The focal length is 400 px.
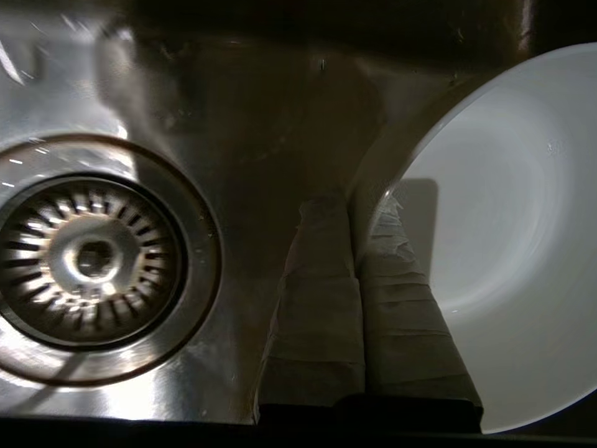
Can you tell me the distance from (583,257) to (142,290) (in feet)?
0.642

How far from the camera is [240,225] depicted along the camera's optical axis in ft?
0.640

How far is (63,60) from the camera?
15.5cm

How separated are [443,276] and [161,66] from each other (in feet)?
0.498

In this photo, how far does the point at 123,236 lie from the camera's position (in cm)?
18.2

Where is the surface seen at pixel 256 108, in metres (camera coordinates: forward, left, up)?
(0.186, 0.020, 0.054)

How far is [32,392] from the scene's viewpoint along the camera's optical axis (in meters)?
0.184

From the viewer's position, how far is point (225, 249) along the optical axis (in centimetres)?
19.5

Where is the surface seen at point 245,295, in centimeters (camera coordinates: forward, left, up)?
(20.1, 2.7, -3.6)

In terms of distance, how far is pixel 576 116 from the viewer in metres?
0.142

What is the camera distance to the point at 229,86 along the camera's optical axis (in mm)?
181

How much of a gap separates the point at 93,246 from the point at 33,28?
0.089m

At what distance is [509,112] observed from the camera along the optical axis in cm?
14.9

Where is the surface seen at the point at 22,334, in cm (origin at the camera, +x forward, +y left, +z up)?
(19.0, 13.1, -5.2)

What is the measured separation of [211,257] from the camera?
0.193 metres

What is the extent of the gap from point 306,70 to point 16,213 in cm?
14.3

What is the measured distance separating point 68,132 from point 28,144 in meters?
0.017

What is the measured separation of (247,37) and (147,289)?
0.125 metres
